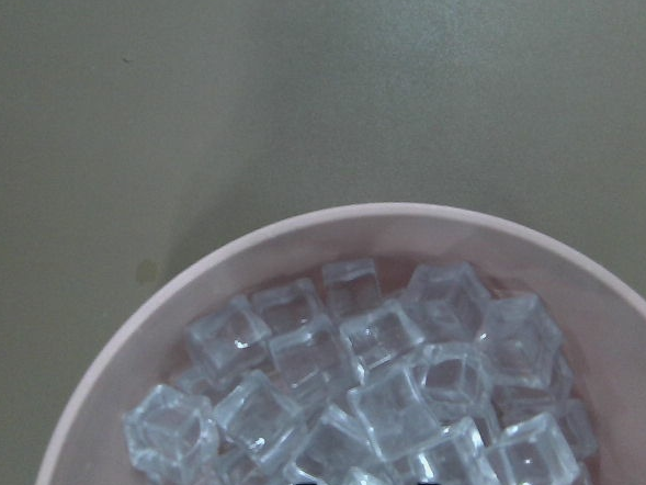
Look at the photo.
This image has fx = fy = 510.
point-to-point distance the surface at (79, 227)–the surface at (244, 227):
7.9cm.
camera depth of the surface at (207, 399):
18.0cm.
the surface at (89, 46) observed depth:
24.9cm.
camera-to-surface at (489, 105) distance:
24.6cm.
